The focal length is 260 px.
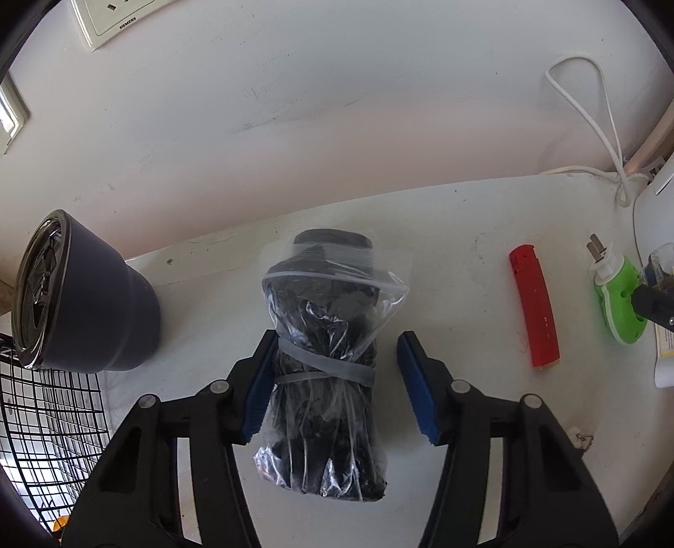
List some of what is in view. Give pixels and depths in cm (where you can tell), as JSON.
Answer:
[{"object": "black wire basket", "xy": [42, 429]}, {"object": "dark tumbler", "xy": [80, 295]}, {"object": "small metal clasp", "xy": [581, 436]}, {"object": "red lighter", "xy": [534, 305], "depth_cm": 11.7}]

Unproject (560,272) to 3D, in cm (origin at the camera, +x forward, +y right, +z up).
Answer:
(13.1, 15.6, 0.1)

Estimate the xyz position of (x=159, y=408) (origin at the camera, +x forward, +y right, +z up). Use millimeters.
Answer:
(63, -60, -45)

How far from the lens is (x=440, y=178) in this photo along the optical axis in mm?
305

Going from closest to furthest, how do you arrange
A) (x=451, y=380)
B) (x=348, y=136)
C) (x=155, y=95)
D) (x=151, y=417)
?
(x=151, y=417), (x=451, y=380), (x=155, y=95), (x=348, y=136)

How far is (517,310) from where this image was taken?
12.6 centimetres

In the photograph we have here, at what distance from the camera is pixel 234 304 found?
0.135m

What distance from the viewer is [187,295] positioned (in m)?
0.138

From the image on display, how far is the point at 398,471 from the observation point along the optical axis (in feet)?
0.328

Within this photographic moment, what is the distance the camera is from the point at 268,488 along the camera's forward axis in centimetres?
9.8

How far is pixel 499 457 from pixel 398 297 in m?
0.116

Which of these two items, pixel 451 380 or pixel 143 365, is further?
pixel 143 365

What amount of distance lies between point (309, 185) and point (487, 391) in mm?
259

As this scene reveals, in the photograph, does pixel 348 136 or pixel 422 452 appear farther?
pixel 348 136

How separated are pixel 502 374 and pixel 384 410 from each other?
6.9cm

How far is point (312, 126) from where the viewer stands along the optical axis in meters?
0.208

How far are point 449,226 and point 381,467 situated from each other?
0.439 ft

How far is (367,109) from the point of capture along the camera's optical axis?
0.655 ft
